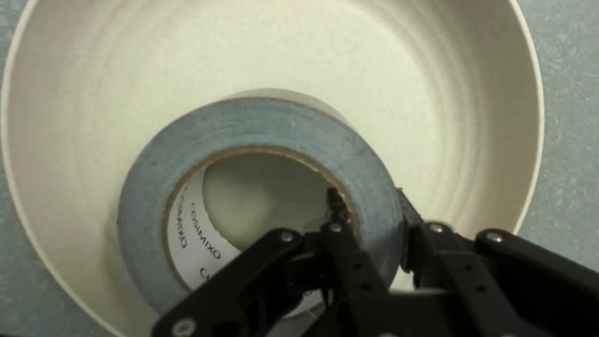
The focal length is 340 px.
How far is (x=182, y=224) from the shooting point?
168 mm

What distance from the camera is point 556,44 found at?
19.2cm

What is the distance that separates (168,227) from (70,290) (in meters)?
0.073

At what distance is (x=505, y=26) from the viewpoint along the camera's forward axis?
6.20 inches

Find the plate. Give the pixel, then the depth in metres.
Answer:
[323,42], 0.180 metres

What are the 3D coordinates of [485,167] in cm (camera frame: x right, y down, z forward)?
(10.6, -0.1, 19.7)

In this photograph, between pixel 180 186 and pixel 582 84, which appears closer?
pixel 180 186

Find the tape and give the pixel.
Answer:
(262, 120)

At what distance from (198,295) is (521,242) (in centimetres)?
10.5

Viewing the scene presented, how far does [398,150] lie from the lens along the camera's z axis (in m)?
0.202

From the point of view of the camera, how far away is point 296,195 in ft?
0.663

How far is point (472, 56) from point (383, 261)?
11.4cm

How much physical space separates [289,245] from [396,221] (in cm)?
5.2

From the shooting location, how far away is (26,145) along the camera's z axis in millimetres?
156

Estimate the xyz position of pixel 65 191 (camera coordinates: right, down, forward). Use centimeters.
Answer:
(-11.9, 1.1, 17.3)

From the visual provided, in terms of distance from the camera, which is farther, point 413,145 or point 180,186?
point 413,145

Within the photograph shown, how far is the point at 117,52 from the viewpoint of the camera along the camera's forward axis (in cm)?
16.7

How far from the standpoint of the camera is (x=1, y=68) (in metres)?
0.174

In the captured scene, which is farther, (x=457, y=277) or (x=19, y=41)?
(x=19, y=41)
